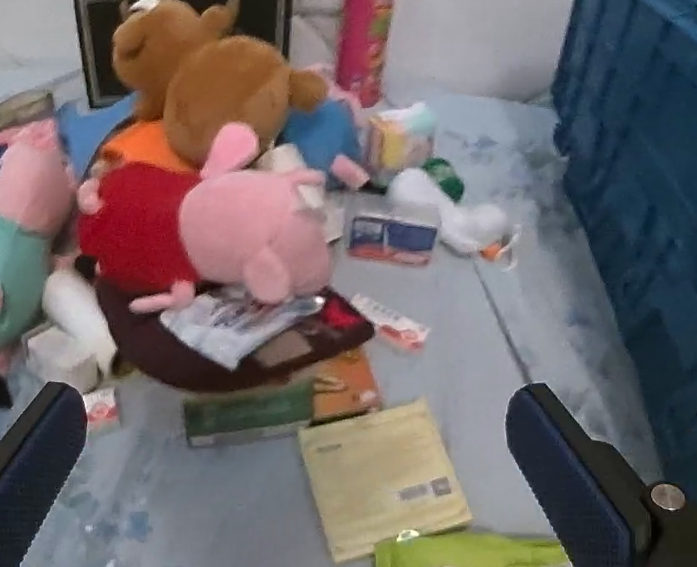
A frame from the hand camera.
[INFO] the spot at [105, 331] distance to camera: 34.1 centimetres
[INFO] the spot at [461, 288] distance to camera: 47.3 centimetres
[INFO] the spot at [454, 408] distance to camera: 38.9 centimetres
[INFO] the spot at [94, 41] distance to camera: 53.1 centimetres
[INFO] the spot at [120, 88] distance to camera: 58.8 centimetres
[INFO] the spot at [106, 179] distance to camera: 35.3 centimetres
